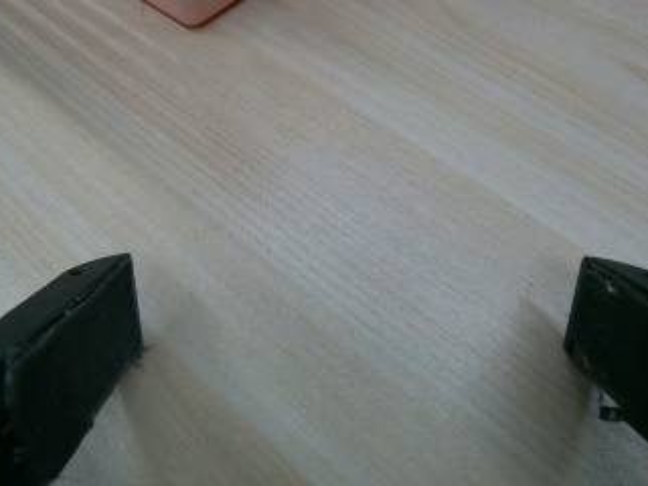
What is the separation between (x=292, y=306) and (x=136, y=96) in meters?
0.10

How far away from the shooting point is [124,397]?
10.9cm

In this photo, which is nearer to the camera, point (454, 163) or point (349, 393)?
point (349, 393)

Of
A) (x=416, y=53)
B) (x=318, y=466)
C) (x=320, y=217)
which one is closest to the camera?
(x=318, y=466)

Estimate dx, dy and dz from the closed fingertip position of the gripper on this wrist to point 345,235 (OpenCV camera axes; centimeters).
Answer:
(0.0, -0.9, 2.3)

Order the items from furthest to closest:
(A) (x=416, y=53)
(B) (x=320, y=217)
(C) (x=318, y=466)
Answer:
(A) (x=416, y=53) > (B) (x=320, y=217) > (C) (x=318, y=466)

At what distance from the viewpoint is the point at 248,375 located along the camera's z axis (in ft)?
0.38

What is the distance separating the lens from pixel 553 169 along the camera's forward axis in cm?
14.8

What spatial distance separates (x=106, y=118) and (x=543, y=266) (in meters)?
0.16

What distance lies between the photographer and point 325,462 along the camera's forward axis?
0.352ft

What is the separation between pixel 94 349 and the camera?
7.5cm

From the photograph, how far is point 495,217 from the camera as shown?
0.14m

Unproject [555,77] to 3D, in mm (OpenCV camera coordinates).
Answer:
(88, -63, 168)

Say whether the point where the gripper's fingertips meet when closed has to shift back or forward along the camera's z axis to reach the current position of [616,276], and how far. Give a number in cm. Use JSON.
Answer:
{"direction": "back", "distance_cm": 3.2}

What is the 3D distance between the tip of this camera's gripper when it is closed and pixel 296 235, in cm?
2.9

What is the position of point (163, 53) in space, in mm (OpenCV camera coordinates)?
(-64, -76, 174)

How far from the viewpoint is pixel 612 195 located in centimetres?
14.4

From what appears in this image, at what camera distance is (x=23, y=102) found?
0.531ft

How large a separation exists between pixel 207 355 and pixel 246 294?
20 millimetres

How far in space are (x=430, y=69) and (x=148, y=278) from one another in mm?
127

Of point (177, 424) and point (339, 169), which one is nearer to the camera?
point (177, 424)

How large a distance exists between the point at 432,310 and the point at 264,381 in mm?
50

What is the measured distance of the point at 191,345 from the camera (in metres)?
0.12

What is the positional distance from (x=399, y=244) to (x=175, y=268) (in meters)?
0.07

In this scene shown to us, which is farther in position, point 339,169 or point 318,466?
point 339,169

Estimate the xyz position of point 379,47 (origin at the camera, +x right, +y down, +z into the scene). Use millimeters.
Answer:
(22, -78, 175)

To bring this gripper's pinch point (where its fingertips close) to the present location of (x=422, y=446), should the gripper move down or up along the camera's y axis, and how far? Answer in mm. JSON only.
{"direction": "down", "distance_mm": 44}
